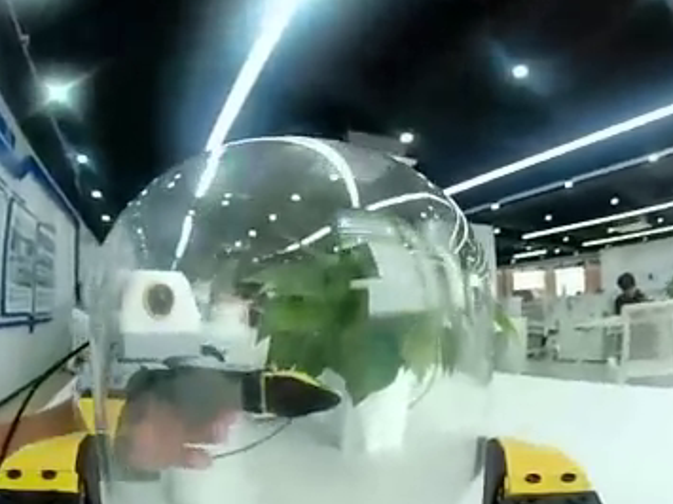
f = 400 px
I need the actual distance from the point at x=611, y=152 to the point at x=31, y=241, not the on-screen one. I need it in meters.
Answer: about 6.40 meters
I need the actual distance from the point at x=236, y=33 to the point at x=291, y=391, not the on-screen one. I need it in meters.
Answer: about 2.91 meters
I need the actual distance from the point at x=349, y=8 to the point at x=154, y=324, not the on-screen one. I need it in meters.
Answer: about 2.77 meters
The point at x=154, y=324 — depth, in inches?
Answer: about 4 inches
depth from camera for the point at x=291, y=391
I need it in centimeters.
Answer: about 9 centimeters
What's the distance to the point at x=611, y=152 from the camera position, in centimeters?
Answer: about 363 centimeters
